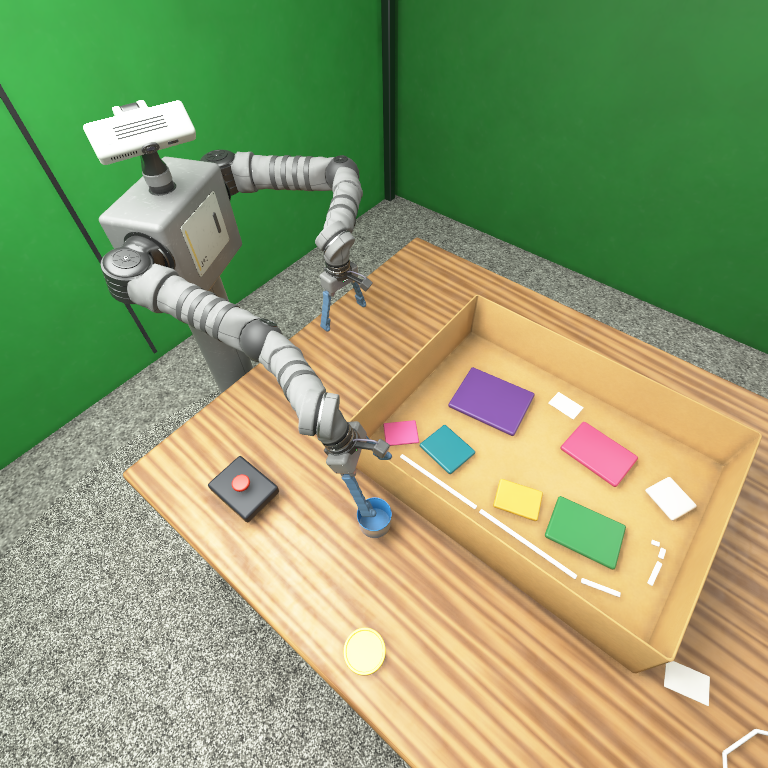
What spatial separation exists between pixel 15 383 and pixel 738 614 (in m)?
2.654

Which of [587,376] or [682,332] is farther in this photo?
[682,332]

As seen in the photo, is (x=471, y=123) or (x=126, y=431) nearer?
(x=126, y=431)

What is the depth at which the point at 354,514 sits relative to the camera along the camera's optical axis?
4.290 feet

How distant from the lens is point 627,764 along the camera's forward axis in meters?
0.976

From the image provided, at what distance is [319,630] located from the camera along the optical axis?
1.135 m

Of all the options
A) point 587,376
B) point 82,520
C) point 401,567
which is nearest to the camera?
point 401,567

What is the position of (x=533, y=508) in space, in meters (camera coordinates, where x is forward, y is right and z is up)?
(1.290, 0.400, -0.333)

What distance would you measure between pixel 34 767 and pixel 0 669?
0.369 metres

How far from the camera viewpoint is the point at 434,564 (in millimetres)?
1223

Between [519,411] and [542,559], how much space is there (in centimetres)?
44.1

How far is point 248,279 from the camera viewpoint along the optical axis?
2851 mm

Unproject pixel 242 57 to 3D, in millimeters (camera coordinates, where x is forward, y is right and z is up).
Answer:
(2146, -630, 1453)

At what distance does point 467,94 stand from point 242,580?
2.733 metres

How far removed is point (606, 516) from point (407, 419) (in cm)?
60.9

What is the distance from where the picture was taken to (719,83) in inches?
78.52

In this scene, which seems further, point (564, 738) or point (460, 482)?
point (460, 482)

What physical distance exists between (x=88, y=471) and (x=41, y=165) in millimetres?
1283

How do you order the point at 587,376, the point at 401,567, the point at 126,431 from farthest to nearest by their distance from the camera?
the point at 126,431
the point at 587,376
the point at 401,567

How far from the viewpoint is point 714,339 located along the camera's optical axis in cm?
263.4

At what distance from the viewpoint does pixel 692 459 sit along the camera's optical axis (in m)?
1.385

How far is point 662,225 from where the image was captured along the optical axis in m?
2.492

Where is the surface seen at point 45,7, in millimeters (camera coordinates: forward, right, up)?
(1549, -1087, 1209)
